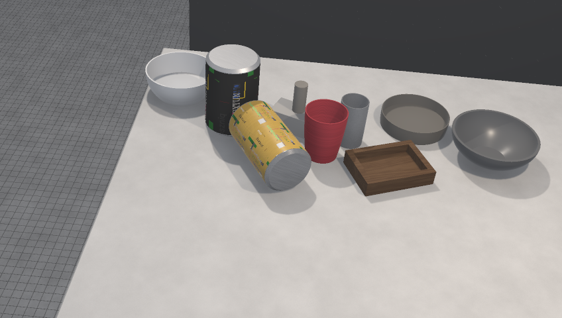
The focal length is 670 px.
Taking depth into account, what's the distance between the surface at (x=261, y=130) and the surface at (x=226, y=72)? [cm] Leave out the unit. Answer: 9.2
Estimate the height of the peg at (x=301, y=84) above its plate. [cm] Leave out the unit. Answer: 4.3
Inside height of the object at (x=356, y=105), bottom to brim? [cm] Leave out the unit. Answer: 6.2
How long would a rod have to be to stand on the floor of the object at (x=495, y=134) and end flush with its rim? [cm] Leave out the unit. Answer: 4.0
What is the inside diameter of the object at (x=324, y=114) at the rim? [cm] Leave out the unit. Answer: 5.5
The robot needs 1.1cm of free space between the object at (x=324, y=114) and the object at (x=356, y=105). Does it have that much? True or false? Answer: False.
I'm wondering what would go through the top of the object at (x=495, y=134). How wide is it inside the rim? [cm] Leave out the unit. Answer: 11.4
